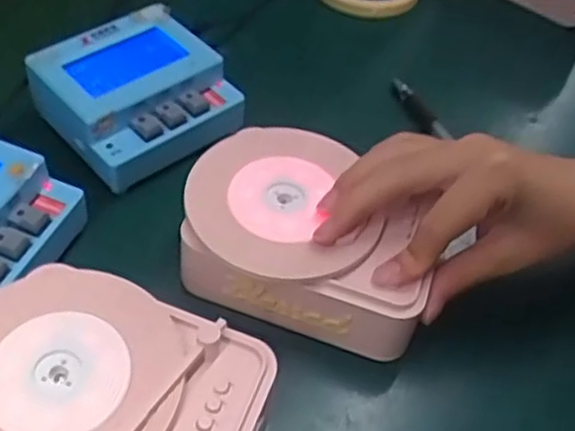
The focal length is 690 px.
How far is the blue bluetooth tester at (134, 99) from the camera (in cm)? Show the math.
Endpoints: (58, 134), (215, 50)
True span: about 11.2 cm
Span in the image = sqrt((215 - 58)^2 + (134 - 50)^2) = 178 px
Distance = focal length * true span / span in the image = 690 * 11.2 / 178 = 43.4 cm
